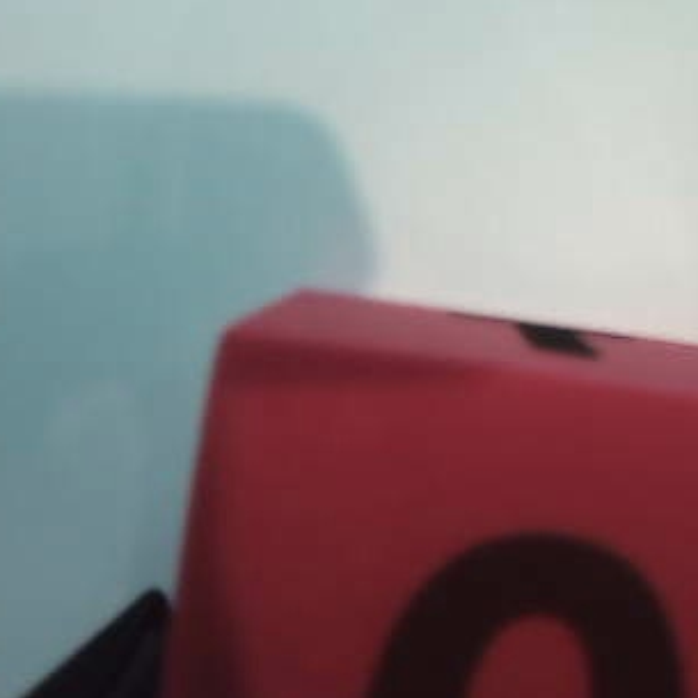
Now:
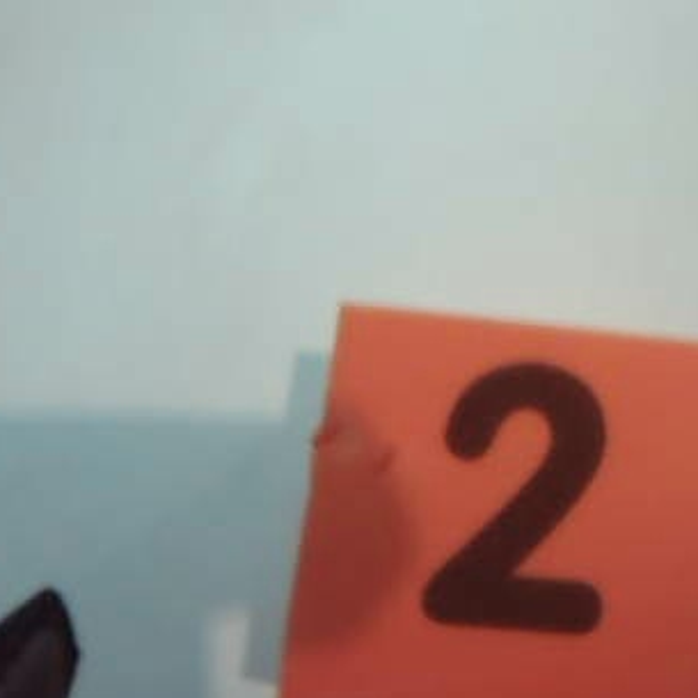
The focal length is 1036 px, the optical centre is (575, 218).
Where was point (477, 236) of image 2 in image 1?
out of view
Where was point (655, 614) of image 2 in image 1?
out of view
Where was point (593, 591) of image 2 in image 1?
out of view
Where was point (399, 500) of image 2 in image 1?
out of view
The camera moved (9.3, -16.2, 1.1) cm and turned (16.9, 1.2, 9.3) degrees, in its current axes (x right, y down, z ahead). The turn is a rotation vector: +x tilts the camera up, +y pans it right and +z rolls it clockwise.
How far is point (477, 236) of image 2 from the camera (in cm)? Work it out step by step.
Same point in image 1: out of view, so can't triangulate
Depth ≈ 18.7 cm
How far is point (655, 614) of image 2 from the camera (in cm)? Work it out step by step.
Same point in image 1: out of view, so can't triangulate
Depth ≈ 12.1 cm
